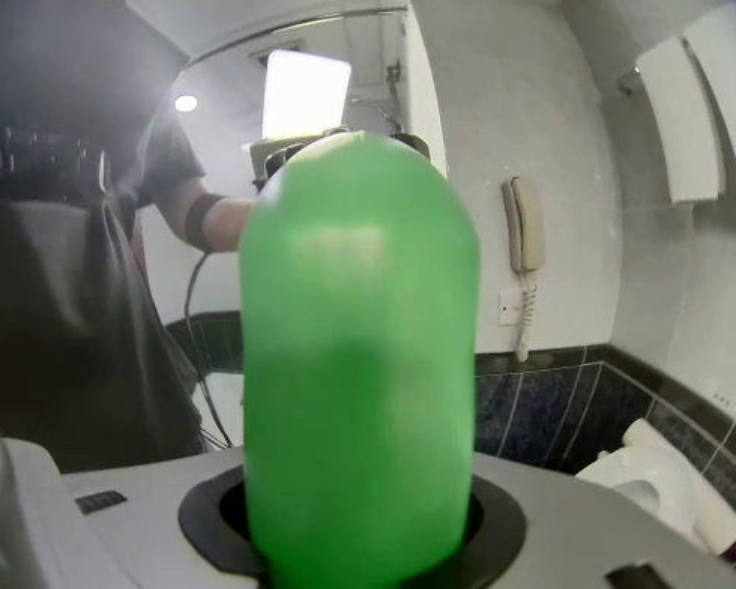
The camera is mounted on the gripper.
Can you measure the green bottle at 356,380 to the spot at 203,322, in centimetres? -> 188.7 cm.
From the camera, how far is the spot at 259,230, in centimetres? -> 6.0 cm.
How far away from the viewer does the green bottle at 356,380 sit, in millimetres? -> 48 mm.
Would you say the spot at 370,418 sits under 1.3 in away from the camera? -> No.
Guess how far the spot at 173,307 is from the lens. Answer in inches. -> 52.4 in.
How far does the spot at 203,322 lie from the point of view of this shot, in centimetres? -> 146.3 cm.
